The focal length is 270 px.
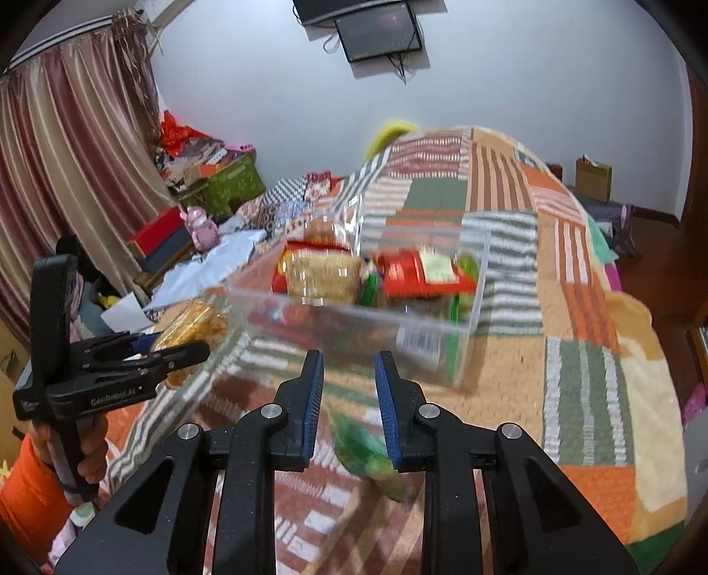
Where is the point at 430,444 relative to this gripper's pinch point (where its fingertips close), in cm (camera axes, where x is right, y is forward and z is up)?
(2.3, -6.3, -0.6)

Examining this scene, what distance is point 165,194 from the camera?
1.45 metres

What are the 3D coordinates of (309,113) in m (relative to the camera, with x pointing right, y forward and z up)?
(-0.215, 1.374, 1.073)

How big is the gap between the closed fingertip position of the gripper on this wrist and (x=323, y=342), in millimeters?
125

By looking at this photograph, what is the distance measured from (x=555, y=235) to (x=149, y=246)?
132.2 centimetres

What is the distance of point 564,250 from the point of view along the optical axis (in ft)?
1.02

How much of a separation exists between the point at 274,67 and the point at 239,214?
0.98 metres

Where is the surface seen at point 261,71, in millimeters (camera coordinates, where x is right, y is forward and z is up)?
(-519, 1206, 1357)

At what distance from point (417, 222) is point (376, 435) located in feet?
1.07

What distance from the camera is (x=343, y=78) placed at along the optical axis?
3.828 feet

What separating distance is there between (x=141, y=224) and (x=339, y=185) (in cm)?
154.0

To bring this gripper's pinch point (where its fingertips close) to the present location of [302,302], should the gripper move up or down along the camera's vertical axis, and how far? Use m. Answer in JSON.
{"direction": "up", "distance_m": 0.029}

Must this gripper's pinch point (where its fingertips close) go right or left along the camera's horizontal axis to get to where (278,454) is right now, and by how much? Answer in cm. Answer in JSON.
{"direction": "left", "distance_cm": 2.0}

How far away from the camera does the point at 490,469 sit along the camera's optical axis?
0.06 m

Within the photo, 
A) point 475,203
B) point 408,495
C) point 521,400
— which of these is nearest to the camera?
point 408,495

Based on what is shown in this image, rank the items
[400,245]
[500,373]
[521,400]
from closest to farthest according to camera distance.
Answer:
[521,400] < [500,373] < [400,245]

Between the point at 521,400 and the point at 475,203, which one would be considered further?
the point at 475,203

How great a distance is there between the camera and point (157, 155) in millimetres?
1494

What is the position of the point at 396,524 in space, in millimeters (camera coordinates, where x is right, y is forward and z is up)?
(33, 129, -151)

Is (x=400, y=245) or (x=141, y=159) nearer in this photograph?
(x=400, y=245)

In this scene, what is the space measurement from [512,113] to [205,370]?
1640 mm

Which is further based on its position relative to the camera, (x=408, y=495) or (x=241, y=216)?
(x=241, y=216)

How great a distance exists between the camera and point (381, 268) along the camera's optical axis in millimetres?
271

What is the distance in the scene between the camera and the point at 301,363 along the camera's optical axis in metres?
0.27

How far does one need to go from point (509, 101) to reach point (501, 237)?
126.9 centimetres

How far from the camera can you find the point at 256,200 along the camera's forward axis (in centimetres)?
116.9

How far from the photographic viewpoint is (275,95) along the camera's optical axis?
4.335 feet
